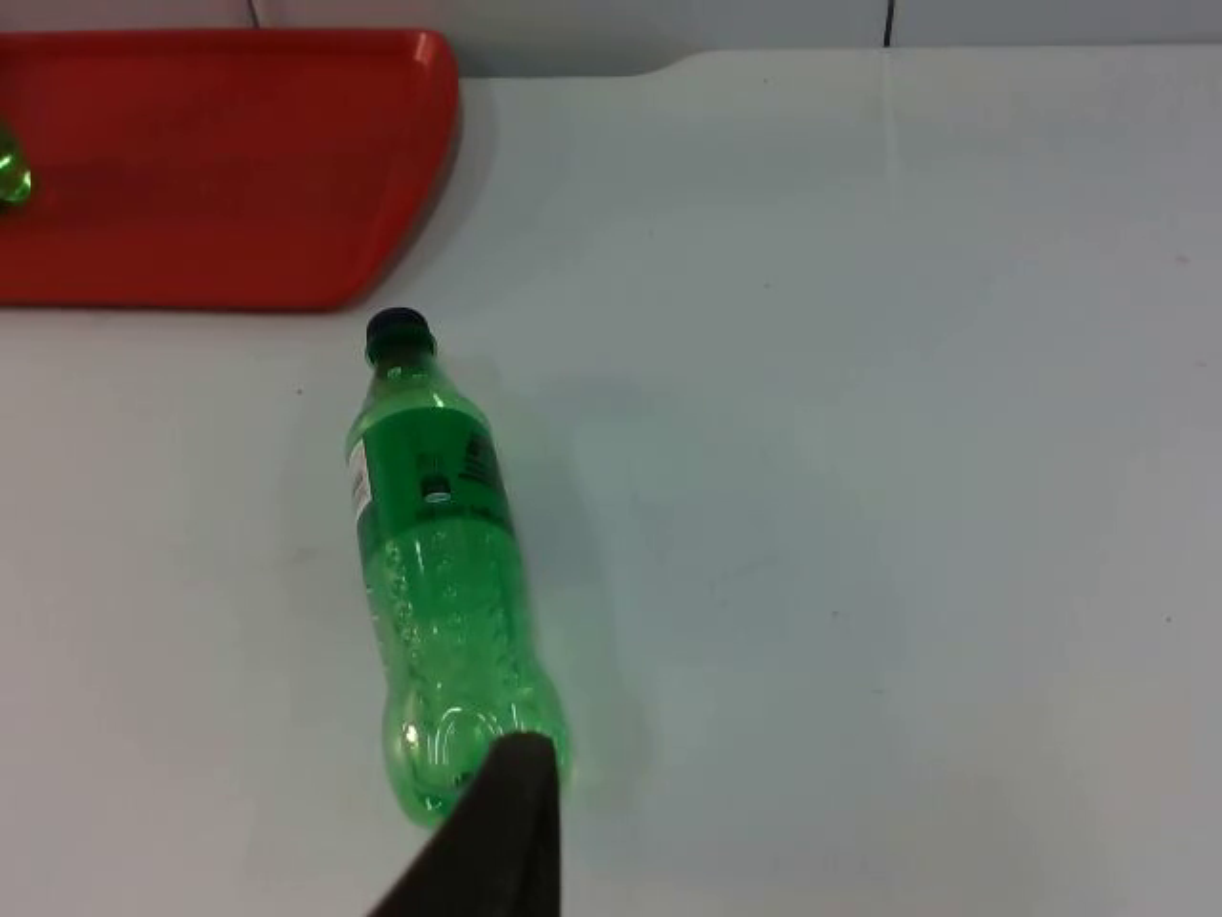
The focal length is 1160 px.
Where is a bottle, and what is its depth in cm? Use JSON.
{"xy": [468, 682], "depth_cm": 37.1}
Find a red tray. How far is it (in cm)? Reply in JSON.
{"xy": [239, 167], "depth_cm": 67.8}
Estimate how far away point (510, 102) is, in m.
0.712
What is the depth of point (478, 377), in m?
0.561
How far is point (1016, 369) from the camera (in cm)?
54.3
